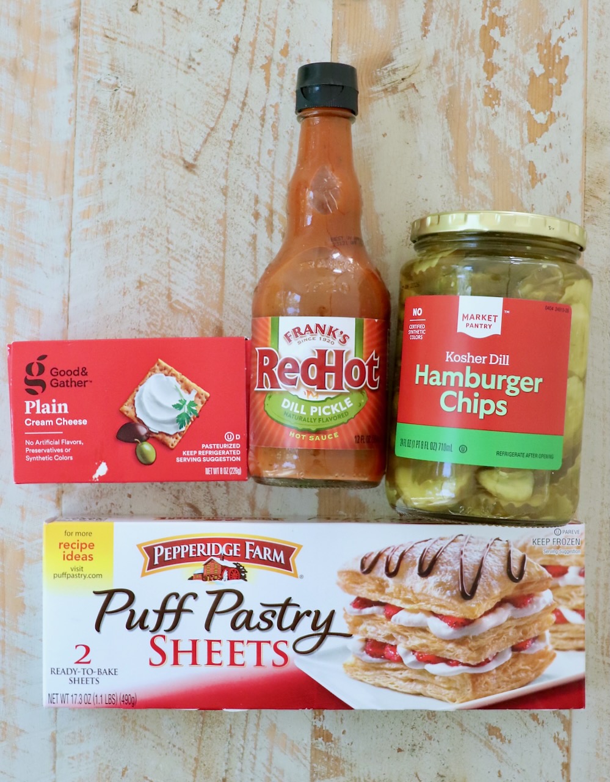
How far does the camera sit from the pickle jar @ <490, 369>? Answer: 465 millimetres
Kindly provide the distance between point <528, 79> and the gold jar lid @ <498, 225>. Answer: 117 millimetres
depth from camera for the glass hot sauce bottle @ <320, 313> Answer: 480 millimetres
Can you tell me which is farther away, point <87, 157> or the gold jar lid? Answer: Point <87, 157>
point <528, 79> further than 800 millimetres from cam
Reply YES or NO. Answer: NO
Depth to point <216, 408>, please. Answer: 508 millimetres
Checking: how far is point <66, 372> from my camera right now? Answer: 507 millimetres
